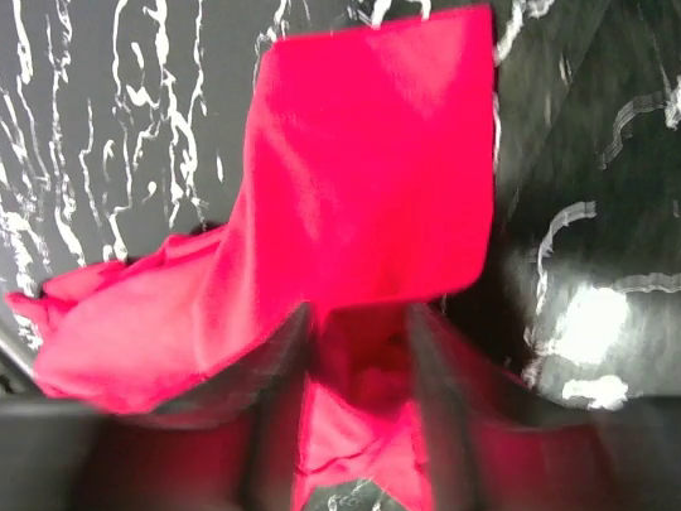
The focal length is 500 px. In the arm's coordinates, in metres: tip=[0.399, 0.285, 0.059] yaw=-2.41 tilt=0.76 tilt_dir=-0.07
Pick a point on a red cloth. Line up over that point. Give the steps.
Red cloth: pixel (365, 203)
Where the gripper would land: (372, 303)
Offset right in the picture ≈ -0.009 m
Offset up in the picture ≈ 0.029 m
Picture right, in the arm's axes = (cos(yaw), sin(yaw)) = (cos(-2.41), sin(-2.41)) = (-0.744, -0.668)
Picture up, in the arm's axes = (-sin(yaw), cos(yaw)) = (0.668, -0.744)
Move = offset right × picture right + offset up × picture up = -0.009 × (-0.744, -0.668) + 0.029 × (0.668, -0.744) = (0.026, -0.016) m
New position = tip + move = (0.399, 0.285) + (0.026, -0.016) = (0.425, 0.269) m
Length of the move = √(0.026² + (-0.016)²) = 0.031 m
Lined up before moving (within 0.02 m)? 0.031 ≥ 0.02, so no
